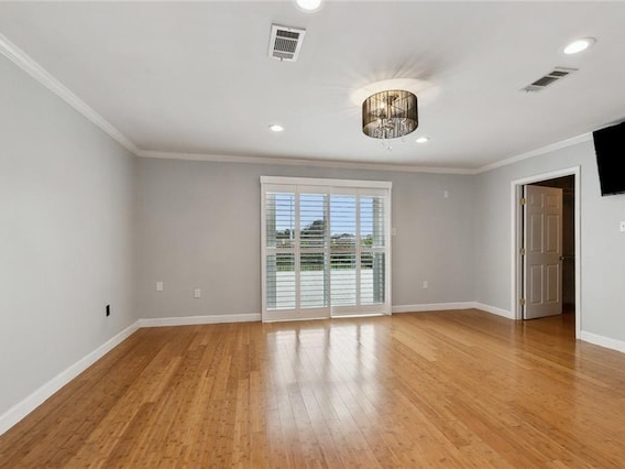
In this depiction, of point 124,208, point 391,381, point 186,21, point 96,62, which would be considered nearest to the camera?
point 186,21

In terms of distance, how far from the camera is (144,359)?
3.46 meters

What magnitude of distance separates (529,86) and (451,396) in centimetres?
260

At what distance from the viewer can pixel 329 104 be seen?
3.04m

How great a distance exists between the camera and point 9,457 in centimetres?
192

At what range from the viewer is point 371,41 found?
2065mm

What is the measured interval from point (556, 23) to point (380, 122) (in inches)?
48.3

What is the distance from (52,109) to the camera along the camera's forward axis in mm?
2679

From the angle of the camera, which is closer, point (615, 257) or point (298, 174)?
point (615, 257)

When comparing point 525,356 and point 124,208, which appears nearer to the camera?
point 525,356

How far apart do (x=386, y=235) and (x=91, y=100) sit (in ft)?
13.8

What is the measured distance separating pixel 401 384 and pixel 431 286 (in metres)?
3.24

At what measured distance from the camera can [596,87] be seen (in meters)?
2.66

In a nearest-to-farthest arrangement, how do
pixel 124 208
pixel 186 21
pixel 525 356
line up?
pixel 186 21 → pixel 525 356 → pixel 124 208

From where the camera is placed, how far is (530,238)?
16.4ft

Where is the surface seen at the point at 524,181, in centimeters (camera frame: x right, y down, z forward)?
(314, -79, 477)

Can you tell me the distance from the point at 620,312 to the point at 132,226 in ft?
19.9

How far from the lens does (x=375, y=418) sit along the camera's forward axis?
7.36 feet

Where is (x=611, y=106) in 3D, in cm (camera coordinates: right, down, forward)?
(284, -122, 303)

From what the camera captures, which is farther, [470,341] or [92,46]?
[470,341]

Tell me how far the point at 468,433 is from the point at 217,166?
4.41m

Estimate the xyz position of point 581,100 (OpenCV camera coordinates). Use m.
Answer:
(2.46, -1.22, 2.93)

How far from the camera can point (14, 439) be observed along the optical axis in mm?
2086
